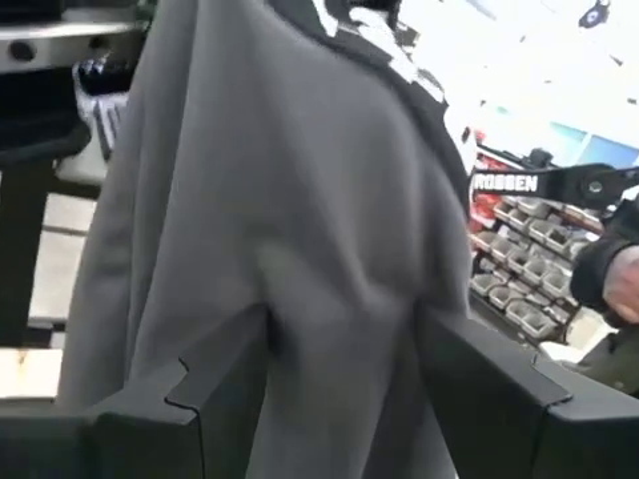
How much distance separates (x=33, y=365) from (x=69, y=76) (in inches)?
25.18

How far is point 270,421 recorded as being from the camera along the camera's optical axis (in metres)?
0.10

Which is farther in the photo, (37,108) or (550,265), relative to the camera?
(550,265)

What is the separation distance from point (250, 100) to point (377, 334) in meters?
0.06

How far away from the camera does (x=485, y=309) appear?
2902 mm

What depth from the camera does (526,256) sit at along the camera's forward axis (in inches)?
110.15

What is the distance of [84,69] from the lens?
0.422 feet

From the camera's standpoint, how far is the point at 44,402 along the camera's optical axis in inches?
21.99

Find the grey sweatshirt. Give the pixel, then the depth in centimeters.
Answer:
[266, 201], 9.8 centimeters

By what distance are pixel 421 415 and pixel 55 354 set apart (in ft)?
2.32

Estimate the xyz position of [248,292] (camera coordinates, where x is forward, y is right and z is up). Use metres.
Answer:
(0.102, -0.017, -0.012)

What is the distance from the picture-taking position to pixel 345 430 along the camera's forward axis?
0.10 metres

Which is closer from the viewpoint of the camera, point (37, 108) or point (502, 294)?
point (37, 108)

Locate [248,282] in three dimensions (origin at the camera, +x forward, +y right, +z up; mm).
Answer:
(102, -17, -10)

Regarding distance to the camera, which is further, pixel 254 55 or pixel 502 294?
pixel 502 294

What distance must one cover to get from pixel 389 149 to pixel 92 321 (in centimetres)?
8.8

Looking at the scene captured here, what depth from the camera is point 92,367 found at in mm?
112

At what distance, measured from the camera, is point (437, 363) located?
0.09 meters
